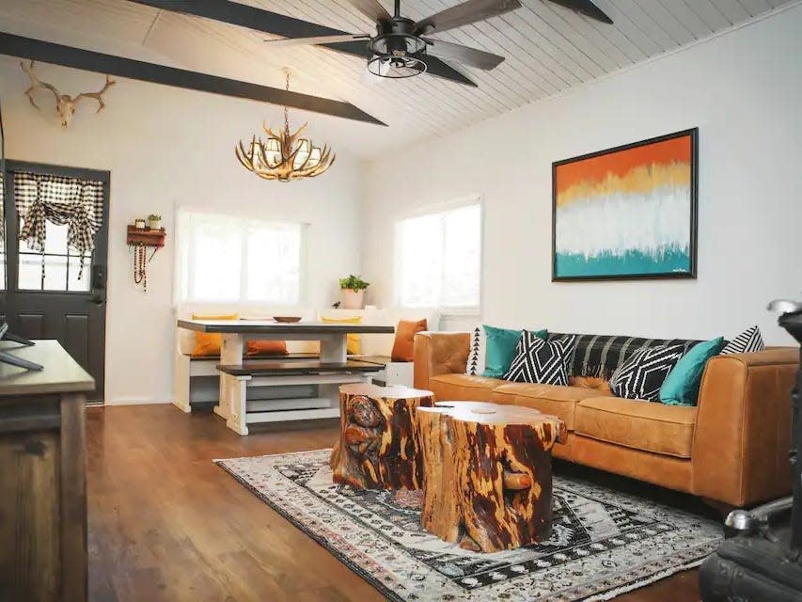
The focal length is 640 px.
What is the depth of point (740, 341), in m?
3.20
